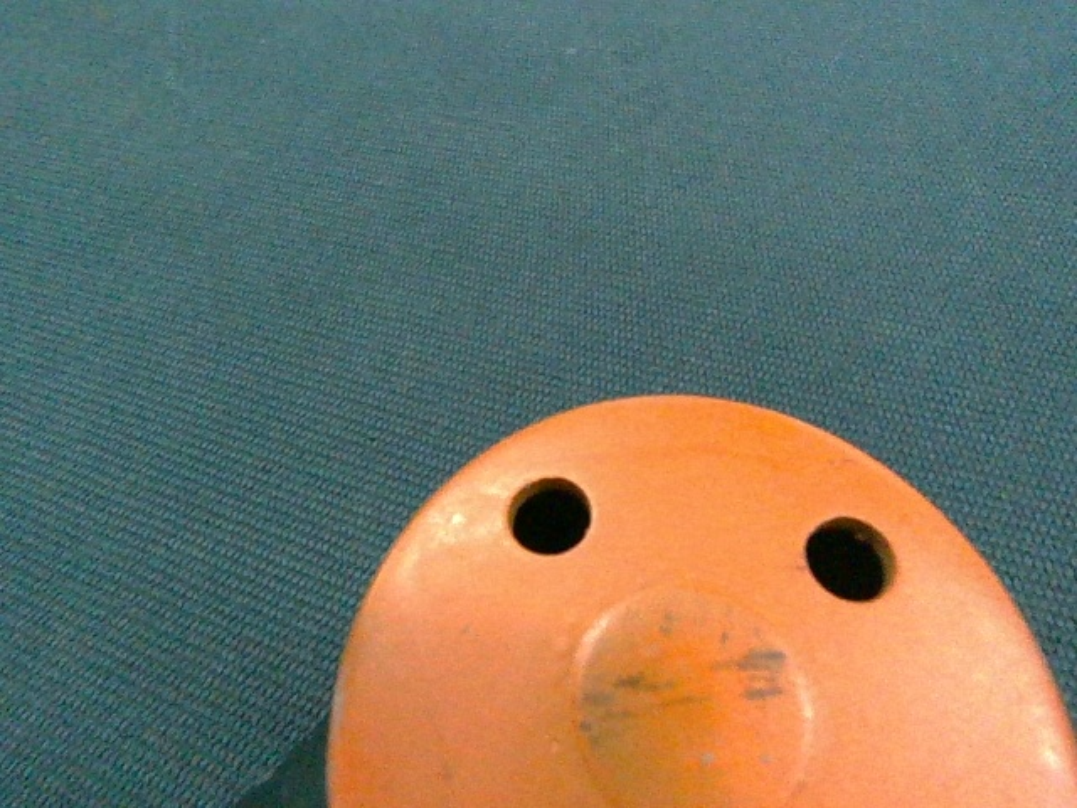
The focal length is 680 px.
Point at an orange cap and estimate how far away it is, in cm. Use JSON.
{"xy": [709, 625], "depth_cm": 6.6}
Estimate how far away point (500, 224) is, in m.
0.189
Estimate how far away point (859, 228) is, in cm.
17.8
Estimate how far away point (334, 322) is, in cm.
17.4
